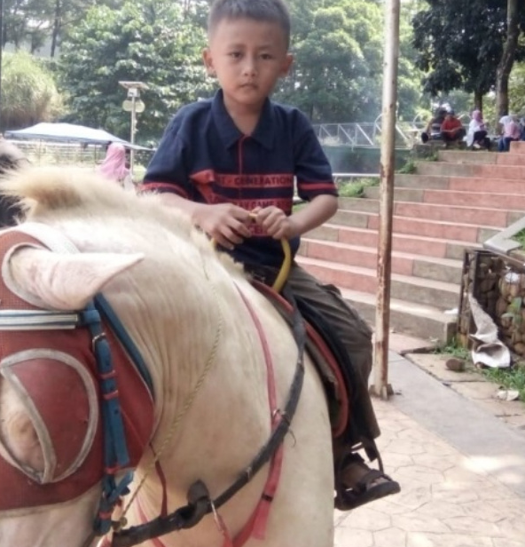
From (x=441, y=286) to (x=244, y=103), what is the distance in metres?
7.91

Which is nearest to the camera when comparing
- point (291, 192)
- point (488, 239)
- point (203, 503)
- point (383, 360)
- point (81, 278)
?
point (81, 278)

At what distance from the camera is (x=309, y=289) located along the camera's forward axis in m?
2.54

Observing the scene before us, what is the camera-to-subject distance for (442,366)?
7970mm

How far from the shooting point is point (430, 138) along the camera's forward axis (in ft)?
67.0

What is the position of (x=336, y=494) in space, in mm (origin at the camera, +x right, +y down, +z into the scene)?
(279, 831, 2819)

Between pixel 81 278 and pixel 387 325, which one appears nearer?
pixel 81 278

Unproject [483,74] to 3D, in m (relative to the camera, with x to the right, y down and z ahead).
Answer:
(5.69, -5.10, 20.10)

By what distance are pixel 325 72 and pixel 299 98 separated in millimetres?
2643

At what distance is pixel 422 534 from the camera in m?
4.29

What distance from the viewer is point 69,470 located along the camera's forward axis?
43.9 inches

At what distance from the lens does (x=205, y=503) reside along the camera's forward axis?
1514mm

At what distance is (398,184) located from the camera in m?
13.8

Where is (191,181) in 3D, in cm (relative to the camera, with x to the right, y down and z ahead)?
(-22, -28, 239)

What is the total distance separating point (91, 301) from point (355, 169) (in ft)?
81.5

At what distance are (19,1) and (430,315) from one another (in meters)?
47.3

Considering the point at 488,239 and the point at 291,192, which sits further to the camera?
the point at 488,239

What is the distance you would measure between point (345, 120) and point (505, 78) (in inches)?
1276

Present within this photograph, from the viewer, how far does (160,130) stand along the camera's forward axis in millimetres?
36031

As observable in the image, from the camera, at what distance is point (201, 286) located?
4.83 ft

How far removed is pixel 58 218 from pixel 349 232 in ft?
36.3

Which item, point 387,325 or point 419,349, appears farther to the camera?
point 419,349

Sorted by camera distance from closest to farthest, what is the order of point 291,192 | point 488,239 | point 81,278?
point 81,278 → point 291,192 → point 488,239
